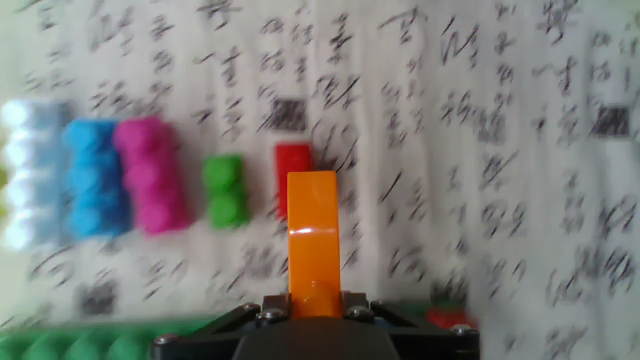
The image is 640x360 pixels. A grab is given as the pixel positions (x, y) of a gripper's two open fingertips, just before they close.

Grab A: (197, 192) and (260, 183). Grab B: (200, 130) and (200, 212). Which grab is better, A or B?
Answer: A

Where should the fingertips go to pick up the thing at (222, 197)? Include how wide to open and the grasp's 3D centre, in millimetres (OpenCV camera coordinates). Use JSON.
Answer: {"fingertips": [[200, 193], [257, 187]], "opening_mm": 49, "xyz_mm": [-81, 14, 392]}

